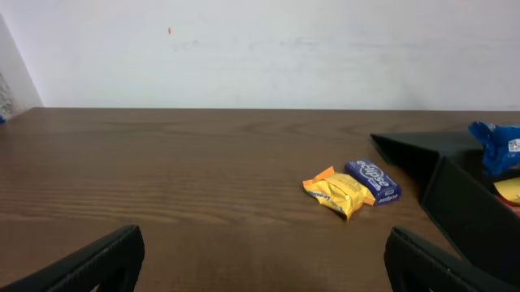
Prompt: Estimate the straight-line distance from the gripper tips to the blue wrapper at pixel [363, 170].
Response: 12 inches

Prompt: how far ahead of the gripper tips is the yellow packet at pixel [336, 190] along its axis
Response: 8 inches

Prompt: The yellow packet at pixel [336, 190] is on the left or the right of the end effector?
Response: Right

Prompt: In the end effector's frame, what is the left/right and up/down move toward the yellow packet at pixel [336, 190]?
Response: 4 inches to the right and 5 inches down

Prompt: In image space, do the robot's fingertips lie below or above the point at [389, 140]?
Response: Below

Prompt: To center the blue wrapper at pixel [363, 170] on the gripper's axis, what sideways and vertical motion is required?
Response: 6 inches to the right and 5 inches down

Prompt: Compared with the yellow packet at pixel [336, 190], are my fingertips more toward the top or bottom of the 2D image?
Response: Bottom

